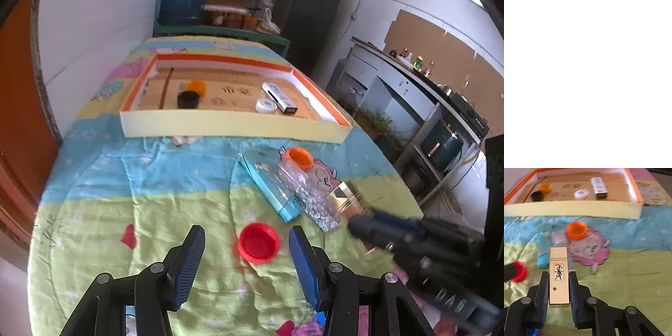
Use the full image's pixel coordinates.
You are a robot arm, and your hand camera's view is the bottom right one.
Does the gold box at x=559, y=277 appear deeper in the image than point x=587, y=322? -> yes
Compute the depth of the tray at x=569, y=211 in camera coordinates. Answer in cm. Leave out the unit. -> 22.4
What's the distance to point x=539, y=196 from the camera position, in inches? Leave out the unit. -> 10.5
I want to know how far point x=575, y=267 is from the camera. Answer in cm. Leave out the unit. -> 17.0
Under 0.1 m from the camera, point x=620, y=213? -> no
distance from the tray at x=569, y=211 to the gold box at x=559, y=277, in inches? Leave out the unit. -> 5.8
